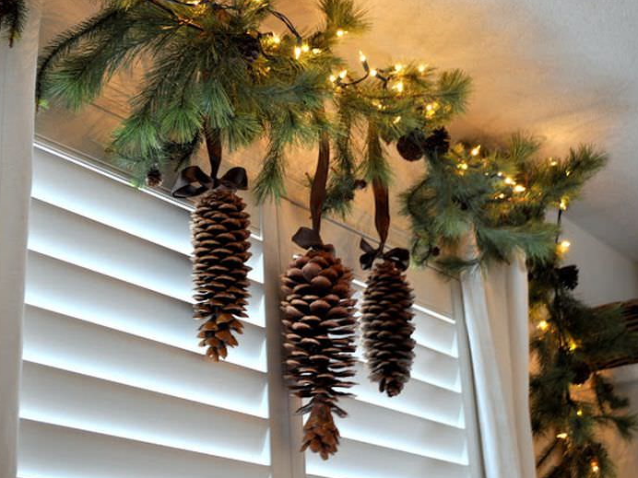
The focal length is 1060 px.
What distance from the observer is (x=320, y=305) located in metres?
1.85

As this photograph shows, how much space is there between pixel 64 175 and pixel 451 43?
1.02 meters

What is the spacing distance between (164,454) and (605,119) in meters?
1.61

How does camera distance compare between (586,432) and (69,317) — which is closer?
(69,317)

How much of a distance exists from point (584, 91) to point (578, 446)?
0.89 meters

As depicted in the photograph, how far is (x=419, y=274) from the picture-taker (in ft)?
8.33

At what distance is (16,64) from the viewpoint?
155 centimetres

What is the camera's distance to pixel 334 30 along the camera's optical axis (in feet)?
6.22

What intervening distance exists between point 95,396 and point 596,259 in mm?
2194

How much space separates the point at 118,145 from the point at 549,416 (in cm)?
144

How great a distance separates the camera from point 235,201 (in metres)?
1.78

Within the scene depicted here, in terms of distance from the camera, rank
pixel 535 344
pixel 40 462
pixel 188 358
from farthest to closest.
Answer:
1. pixel 535 344
2. pixel 188 358
3. pixel 40 462

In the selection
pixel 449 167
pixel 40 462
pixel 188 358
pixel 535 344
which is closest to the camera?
pixel 40 462

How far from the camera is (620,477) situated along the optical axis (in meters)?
2.94

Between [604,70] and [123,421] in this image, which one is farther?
[604,70]

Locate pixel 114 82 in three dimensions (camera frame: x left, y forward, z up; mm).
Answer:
(366, 1898, 281)

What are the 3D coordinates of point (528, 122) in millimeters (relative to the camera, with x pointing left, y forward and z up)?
(-551, 2766, 307)

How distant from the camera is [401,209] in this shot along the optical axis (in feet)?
7.62

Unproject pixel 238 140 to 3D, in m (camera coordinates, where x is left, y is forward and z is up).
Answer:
(0.12, 1.61, 0.15)

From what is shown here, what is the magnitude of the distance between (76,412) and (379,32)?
3.78 feet

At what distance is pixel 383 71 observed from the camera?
6.74ft

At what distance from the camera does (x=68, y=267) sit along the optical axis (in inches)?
66.5

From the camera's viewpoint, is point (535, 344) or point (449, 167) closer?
point (449, 167)
